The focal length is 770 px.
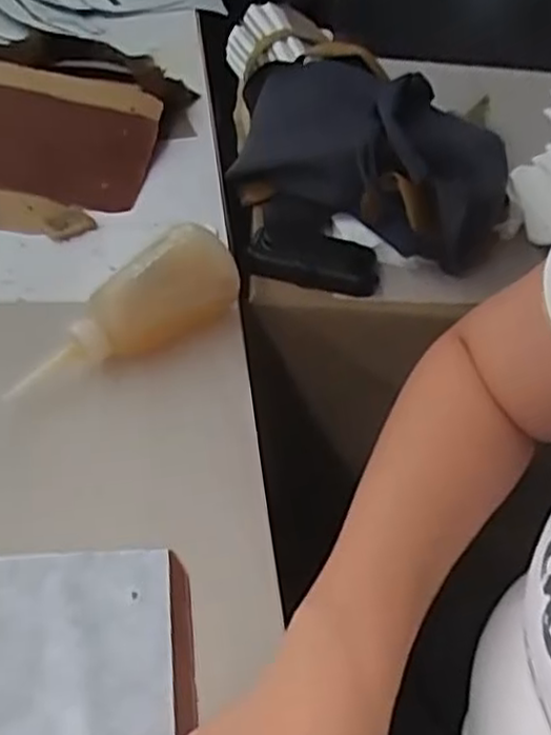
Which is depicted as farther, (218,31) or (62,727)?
(218,31)

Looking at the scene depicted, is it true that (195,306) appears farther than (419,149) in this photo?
No

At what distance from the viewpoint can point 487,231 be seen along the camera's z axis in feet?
2.041

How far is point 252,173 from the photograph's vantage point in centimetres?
68.8

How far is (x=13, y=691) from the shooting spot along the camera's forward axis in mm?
364

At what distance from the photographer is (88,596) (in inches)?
15.76

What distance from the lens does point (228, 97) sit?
946mm

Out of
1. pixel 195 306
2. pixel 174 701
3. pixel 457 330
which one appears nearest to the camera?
pixel 174 701

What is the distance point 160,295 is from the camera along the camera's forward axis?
50.1 centimetres

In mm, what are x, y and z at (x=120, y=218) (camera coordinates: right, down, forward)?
(-129, -124, 627)

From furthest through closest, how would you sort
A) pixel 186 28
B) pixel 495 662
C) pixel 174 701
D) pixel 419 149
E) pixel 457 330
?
1. pixel 186 28
2. pixel 419 149
3. pixel 457 330
4. pixel 495 662
5. pixel 174 701

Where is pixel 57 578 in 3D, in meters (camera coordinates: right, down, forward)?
(-0.114, 0.110, 0.403)

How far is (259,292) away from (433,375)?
21.1cm

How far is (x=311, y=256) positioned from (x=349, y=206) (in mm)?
76

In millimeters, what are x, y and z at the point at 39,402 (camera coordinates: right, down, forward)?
(-150, 22, 484)

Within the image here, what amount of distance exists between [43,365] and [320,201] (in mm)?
290

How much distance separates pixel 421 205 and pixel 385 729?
37.8cm

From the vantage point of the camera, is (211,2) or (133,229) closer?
(133,229)

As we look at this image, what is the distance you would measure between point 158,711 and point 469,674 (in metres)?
0.167

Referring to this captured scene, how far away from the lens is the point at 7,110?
68.1 cm

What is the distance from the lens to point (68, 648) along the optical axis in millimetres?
381

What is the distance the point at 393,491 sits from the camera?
1.329ft

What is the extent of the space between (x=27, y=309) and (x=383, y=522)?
0.299m
